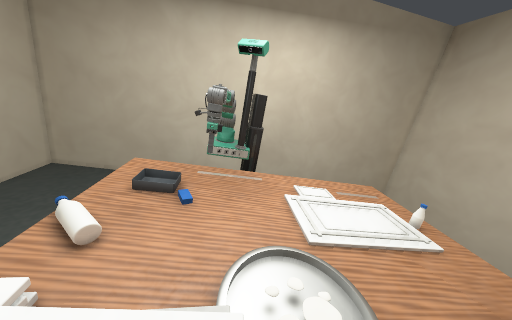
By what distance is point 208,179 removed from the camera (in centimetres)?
108.5

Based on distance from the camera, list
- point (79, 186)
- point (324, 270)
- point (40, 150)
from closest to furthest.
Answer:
point (324, 270) < point (79, 186) < point (40, 150)

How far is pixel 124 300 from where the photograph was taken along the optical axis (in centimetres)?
43.1

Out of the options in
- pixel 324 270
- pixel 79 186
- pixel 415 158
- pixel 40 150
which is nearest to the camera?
pixel 324 270

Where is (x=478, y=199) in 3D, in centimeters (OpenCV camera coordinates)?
(236.3, 42.0, 203.8)

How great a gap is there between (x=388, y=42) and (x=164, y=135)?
3103 millimetres

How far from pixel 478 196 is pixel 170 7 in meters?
3.85

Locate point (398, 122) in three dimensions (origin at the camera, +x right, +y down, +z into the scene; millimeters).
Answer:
(2100, -553, 2828)

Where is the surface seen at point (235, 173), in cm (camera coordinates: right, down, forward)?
(-13.2, 8.7, 123.7)

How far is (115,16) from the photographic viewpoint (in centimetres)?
202.1

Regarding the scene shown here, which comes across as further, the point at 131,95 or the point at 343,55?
the point at 343,55

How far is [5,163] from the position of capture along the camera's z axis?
1898 millimetres

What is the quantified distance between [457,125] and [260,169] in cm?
247.3

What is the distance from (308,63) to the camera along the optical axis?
2.41 metres

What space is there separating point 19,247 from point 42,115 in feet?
8.59

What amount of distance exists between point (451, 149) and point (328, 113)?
1.51 metres

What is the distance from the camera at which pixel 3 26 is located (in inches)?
68.32

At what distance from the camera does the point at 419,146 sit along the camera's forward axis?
107.29 inches

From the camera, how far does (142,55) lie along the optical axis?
216.3 cm

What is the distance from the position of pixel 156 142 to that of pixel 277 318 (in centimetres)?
252.8

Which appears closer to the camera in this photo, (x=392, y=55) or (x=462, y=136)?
(x=462, y=136)

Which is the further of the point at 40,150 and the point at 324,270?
the point at 40,150

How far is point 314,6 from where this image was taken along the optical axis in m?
2.22
